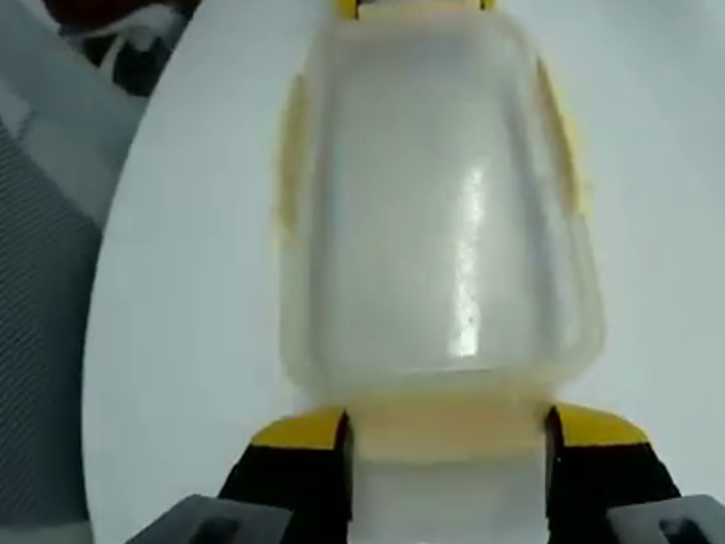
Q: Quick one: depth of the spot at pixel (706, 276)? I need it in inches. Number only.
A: 6.2
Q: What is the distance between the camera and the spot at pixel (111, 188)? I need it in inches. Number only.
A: 9.2
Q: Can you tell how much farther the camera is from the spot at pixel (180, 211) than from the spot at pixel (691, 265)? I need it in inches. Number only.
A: 2.0
